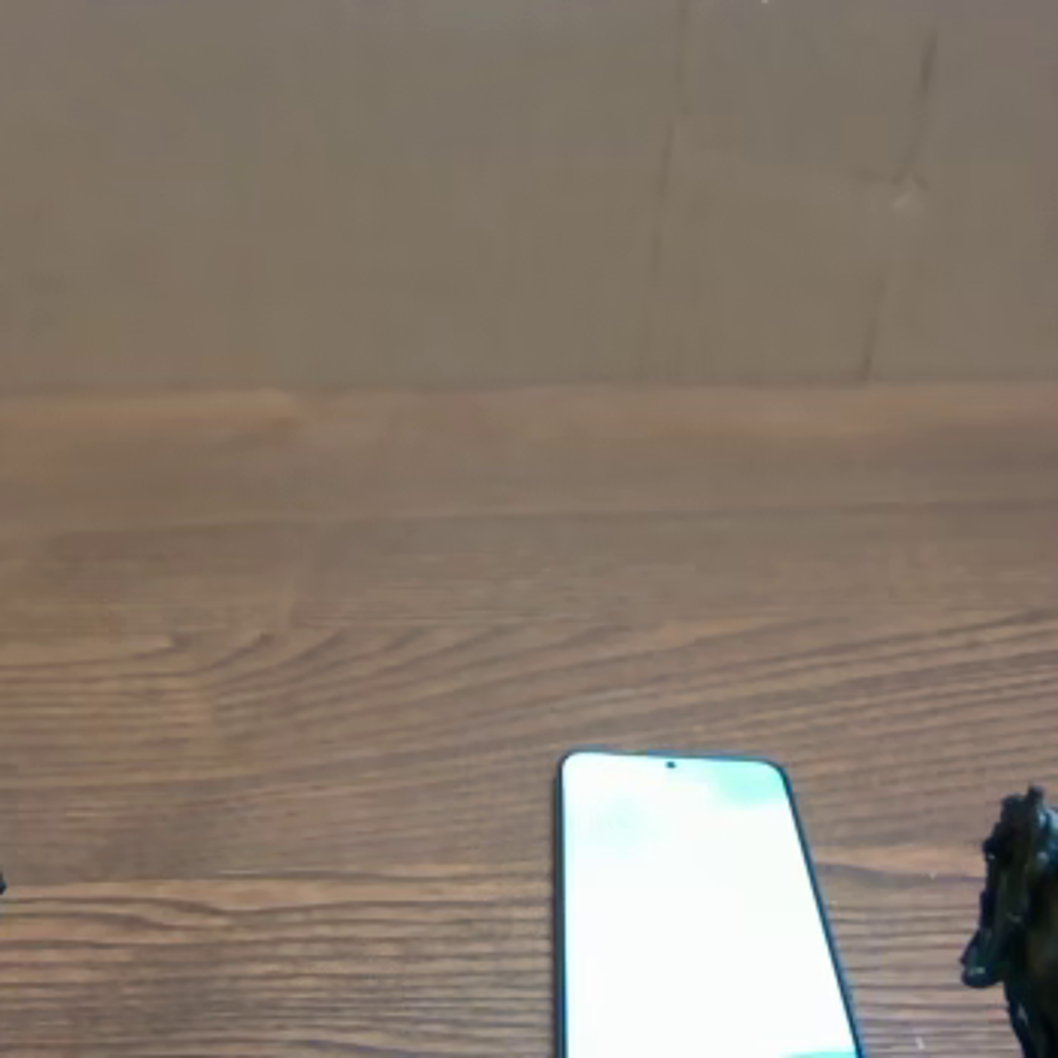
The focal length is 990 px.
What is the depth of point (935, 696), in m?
0.369
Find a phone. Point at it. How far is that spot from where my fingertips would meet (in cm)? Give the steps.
Where the fingertips would meet: pixel (446, 863), depth: about 9.5 cm
Phone: pixel (699, 971), depth: about 26.4 cm
Forward = object depth - fingertip depth = 26.4 - 9.5 = 16.9 cm
Right of the fingertips: about 6.7 cm
Down from the fingertips: about 8.9 cm
Distance = sqrt(forward^2 + right^2 + down^2) = sqrt(16.9^2 + 6.7^2 + 8.9^2) = 20.2 cm
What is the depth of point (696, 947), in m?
0.270
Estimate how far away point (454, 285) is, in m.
0.598
